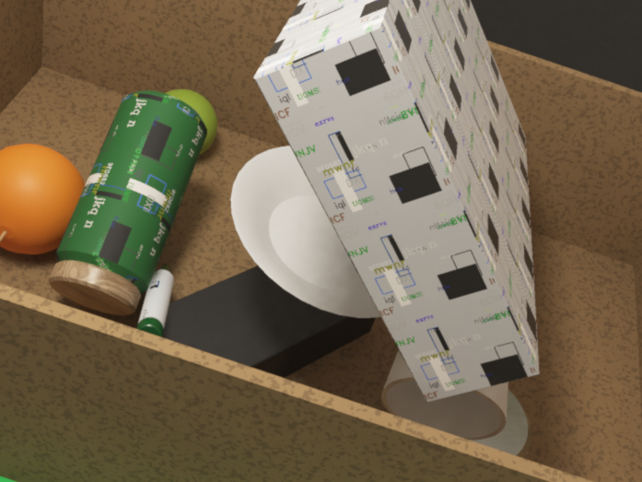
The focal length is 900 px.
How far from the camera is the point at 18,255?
68.1 cm

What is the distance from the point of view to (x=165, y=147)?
637 millimetres

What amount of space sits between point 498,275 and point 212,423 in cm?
16.8

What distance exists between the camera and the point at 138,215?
0.617 meters

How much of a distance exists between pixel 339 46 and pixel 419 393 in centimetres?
29.1

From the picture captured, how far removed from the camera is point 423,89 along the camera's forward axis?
1.317 ft

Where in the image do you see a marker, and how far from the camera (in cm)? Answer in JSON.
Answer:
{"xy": [157, 302], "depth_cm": 60.8}

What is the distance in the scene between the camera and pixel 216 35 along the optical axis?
77.9 cm

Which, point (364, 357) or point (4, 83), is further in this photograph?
point (4, 83)

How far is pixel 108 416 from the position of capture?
1.610 feet

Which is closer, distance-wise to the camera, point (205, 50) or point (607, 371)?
point (607, 371)

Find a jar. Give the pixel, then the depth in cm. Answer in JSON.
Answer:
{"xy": [129, 203], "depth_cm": 61.7}

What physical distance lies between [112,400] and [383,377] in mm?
255

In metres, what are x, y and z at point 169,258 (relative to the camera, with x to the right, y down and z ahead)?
(-0.119, 0.014, 0.714)

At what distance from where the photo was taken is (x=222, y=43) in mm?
783

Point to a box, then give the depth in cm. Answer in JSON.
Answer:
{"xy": [414, 161], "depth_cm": 39.5}

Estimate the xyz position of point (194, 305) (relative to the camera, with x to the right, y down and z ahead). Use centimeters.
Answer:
(-8.8, 4.5, 63.4)

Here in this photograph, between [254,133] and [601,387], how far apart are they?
37.8 cm

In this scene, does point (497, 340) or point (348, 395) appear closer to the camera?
point (497, 340)

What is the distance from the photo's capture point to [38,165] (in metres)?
0.637
